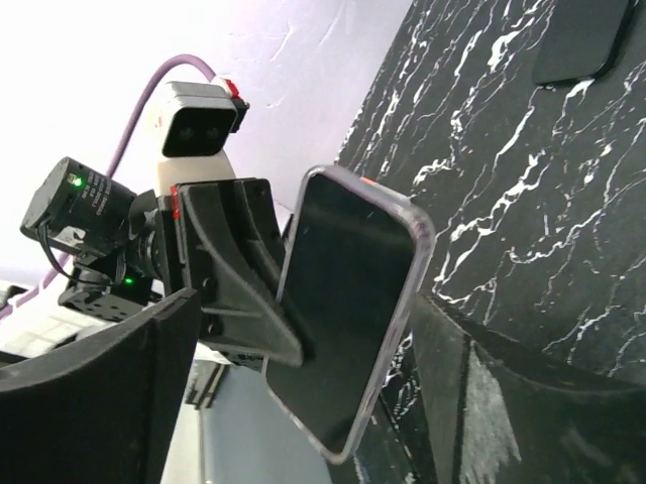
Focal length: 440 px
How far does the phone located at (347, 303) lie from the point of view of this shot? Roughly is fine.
~8 inches
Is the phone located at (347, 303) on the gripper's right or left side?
right
